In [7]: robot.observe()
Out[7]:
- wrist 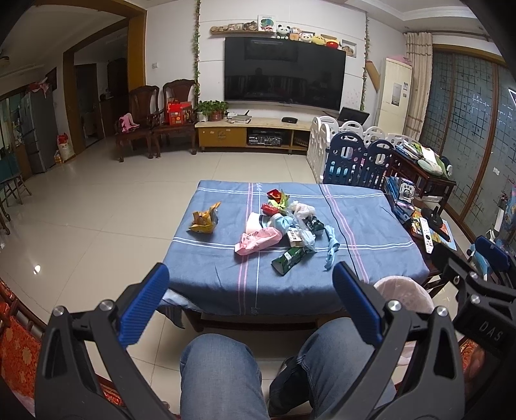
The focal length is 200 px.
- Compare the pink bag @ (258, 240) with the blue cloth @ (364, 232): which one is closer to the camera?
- the pink bag
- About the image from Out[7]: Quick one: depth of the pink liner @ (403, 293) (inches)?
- 17.8 inches
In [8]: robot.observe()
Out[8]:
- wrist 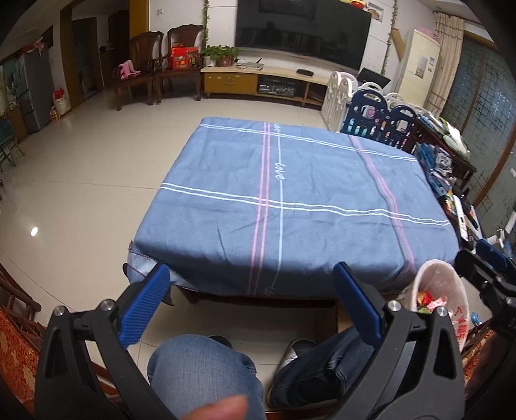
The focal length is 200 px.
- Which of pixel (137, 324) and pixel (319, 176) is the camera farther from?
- pixel (319, 176)
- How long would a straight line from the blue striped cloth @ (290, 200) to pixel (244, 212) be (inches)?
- 4.2 inches
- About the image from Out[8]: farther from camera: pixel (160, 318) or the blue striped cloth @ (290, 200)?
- pixel (160, 318)
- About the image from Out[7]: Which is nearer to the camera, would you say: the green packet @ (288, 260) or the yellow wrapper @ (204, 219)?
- the green packet
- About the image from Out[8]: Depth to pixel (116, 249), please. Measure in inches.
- 32.2 inches
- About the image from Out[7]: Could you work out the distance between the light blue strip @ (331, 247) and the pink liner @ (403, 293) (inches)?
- 12.2 inches
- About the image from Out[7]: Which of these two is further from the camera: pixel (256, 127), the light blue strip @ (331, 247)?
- pixel (256, 127)
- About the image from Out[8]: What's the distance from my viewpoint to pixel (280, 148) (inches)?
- 22.2 inches
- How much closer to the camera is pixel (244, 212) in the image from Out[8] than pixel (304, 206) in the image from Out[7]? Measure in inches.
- 10.3 inches
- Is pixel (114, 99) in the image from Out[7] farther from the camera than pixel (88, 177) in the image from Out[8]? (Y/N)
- Y
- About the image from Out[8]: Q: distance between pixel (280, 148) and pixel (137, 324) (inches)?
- 22.1 inches
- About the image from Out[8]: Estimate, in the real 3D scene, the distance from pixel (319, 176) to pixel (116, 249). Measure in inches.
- 37.9 inches
